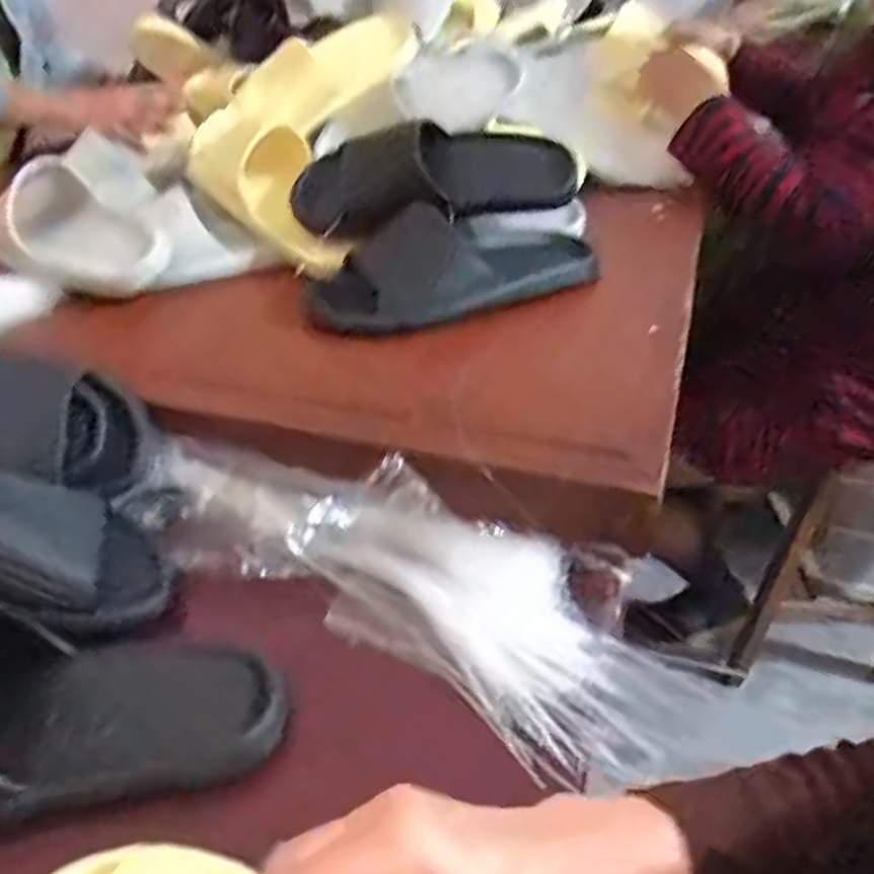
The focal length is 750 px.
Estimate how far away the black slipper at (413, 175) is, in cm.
75.4
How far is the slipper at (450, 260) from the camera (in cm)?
71.9
